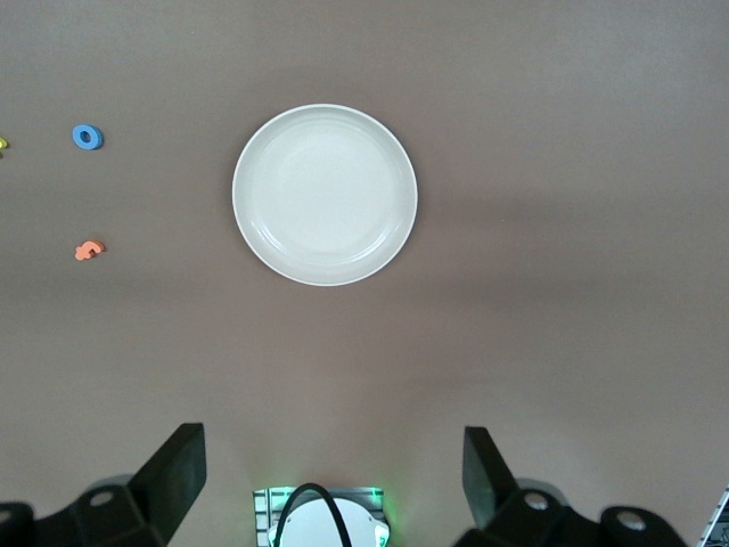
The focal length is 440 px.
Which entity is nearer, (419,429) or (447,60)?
(447,60)

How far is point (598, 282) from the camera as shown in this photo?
1.827 feet

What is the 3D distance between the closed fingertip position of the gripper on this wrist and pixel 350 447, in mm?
509

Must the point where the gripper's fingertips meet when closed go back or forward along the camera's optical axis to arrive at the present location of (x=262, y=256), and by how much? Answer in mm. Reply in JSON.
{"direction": "forward", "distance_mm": 329}

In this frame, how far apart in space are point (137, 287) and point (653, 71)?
2.059 feet

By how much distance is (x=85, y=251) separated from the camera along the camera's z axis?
0.50m

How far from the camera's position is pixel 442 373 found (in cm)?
59.6

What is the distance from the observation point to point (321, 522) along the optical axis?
2.057ft

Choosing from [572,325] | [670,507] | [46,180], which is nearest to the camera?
[46,180]

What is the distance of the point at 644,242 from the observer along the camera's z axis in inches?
21.23

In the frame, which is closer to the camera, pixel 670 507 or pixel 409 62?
pixel 409 62

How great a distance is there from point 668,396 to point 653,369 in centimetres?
5.8

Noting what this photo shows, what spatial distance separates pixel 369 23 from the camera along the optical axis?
0.43 metres

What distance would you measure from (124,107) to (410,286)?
1.205ft

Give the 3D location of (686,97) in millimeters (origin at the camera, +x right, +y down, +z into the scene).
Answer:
(349, -195, 478)

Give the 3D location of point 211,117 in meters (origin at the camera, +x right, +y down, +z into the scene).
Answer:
(-0.163, -0.164, 0.457)

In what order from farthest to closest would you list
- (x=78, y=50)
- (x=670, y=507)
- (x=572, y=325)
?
(x=670, y=507), (x=572, y=325), (x=78, y=50)

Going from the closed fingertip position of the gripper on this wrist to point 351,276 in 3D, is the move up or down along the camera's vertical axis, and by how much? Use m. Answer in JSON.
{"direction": "up", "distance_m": 0.059}

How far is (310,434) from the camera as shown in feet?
2.04

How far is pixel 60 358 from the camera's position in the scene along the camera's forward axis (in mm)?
554

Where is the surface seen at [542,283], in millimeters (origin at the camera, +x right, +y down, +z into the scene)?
(220, 10, 552)

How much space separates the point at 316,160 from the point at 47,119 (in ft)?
0.91

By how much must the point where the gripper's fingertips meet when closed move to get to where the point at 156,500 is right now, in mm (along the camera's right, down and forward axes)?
(-45, 0, -48)

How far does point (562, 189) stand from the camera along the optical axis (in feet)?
1.67

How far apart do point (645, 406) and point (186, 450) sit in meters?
0.70

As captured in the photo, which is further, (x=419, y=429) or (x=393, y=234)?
(x=419, y=429)

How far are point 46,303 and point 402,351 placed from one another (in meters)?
0.44
